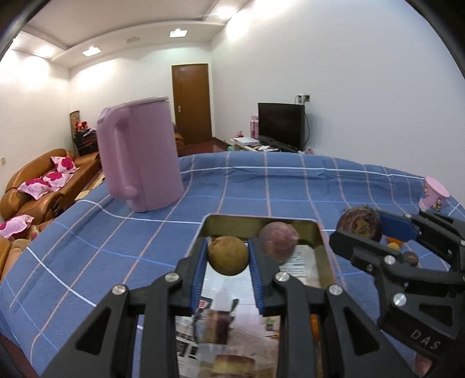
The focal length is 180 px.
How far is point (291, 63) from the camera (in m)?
1.382
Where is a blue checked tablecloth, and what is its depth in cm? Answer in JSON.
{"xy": [261, 186], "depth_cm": 38.0}
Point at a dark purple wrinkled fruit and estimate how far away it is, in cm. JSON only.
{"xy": [360, 222], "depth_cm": 10.0}
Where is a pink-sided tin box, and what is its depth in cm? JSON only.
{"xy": [261, 219], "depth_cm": 22.4}
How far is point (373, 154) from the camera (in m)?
0.936
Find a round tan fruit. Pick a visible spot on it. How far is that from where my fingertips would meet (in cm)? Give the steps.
Where the fingertips would meet: at (227, 245), depth ≈ 13.1 cm
Round tan fruit: at (228, 257), depth ≈ 10.2 cm
Ahead = object depth - fingertip depth = 10.2 - 13.1 = -2.9 cm
Right of the fingertips ≈ 0.1 cm
Down from the fingertips ≈ 0.1 cm
Total distance = √(ahead² + right² + down²) = √((-2.9)² + 0.1² + 0.1²) = 2.9 cm
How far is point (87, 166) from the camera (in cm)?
218.2
